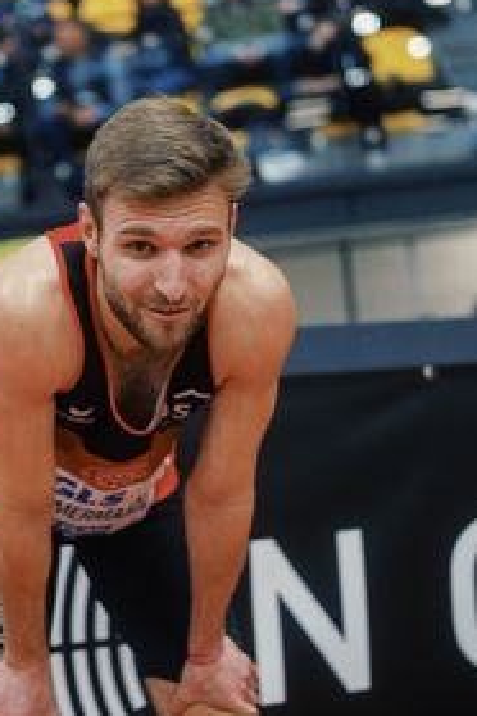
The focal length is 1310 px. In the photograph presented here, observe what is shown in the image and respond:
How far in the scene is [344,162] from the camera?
962cm

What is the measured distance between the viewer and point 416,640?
3.44 m

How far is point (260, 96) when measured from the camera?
9155mm

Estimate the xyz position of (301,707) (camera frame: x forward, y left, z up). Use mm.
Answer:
(3343, -161, -894)

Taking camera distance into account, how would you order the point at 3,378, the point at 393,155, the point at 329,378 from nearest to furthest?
the point at 3,378 < the point at 329,378 < the point at 393,155

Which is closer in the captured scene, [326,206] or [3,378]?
[3,378]

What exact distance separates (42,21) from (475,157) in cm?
328

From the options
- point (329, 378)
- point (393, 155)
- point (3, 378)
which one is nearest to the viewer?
point (3, 378)

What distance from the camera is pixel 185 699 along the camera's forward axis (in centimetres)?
241

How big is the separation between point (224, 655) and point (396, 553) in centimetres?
108

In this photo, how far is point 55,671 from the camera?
314 centimetres

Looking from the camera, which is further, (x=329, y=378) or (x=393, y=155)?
(x=393, y=155)

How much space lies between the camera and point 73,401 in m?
2.30

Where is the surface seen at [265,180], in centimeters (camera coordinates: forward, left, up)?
(956, -19, 128)

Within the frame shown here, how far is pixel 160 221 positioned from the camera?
2124mm

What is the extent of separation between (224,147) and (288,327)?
1.21 ft

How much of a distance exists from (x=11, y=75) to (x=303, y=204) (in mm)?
2361

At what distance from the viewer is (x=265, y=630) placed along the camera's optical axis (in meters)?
3.29

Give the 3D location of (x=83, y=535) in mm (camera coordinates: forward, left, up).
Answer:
(2612, 313, -357)

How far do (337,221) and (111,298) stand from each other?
301 inches

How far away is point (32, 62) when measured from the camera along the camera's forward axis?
8.83 metres

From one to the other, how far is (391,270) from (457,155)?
1.30 m
